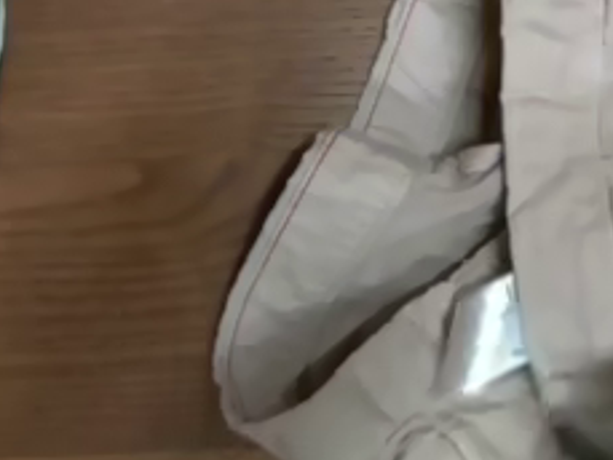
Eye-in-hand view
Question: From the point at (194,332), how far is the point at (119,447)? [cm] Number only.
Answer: 5.9

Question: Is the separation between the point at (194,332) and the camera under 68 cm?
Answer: Yes.

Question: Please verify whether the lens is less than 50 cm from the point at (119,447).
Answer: Yes.

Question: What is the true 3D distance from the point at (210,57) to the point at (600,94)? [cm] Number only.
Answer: 16.0

